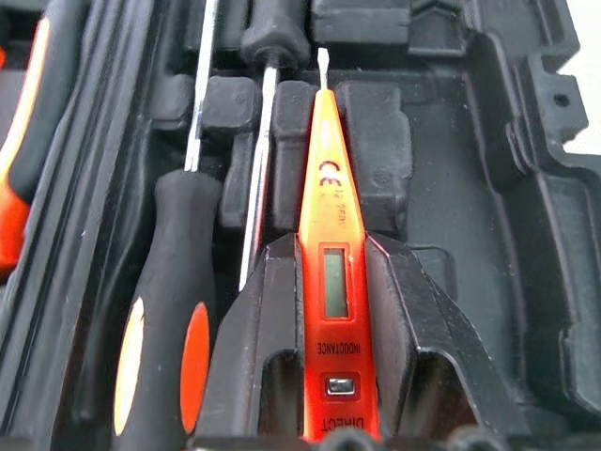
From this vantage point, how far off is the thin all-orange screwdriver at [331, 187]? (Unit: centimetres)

9.9cm from the camera.

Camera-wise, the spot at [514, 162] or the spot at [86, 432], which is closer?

The closer one is the spot at [86, 432].

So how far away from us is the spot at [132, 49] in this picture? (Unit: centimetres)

Roughly 12.1cm from the viewpoint.

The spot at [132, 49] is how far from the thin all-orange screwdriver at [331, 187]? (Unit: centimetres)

8.3cm or so.

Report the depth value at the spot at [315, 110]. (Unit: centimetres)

Depth: 11.4cm.

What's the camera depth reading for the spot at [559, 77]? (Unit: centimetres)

The spot at [559, 77] sits about 11.2cm away.

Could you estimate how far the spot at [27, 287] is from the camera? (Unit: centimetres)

9.6cm.

